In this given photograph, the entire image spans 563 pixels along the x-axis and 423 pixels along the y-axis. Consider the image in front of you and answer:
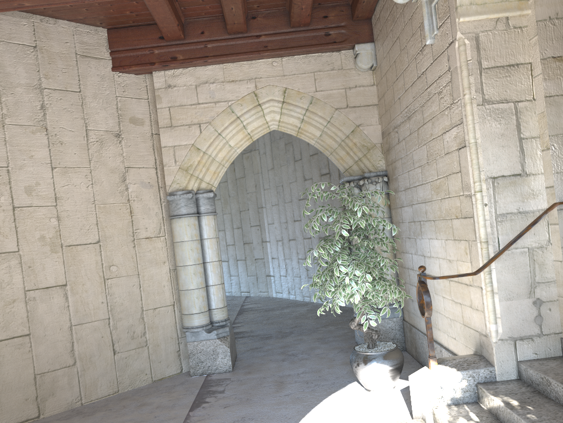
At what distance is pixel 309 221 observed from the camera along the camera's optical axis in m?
3.70

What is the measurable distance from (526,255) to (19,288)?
366 centimetres

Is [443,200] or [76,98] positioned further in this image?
[76,98]

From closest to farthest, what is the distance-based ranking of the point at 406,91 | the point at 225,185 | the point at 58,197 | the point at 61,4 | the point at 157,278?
the point at 61,4 < the point at 406,91 < the point at 58,197 < the point at 157,278 < the point at 225,185

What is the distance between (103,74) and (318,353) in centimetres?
339

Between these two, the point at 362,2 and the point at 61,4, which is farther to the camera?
the point at 362,2

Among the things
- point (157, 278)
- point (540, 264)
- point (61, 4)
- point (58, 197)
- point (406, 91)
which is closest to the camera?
point (540, 264)

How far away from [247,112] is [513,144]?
264cm

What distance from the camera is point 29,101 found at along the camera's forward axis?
13.3 feet

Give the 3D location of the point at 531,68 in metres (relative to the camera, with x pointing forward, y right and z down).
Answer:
(2.71, 1.39, -0.92)

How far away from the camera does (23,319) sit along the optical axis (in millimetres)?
3888

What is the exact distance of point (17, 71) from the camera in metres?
3.99

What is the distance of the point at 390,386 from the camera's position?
3.59 metres

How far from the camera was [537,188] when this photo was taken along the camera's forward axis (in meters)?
2.71

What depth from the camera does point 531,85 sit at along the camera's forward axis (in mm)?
2708

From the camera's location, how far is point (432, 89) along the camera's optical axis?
3.19m

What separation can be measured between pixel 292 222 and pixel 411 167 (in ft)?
16.2

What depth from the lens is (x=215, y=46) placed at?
456 cm

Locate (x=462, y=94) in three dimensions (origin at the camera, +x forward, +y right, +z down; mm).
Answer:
(2751, 1023, -788)

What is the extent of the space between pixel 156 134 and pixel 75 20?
119 cm

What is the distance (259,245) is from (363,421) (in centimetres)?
680

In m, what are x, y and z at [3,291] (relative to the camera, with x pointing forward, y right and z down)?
(3.81, -2.18, 0.45)

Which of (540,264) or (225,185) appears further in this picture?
(225,185)
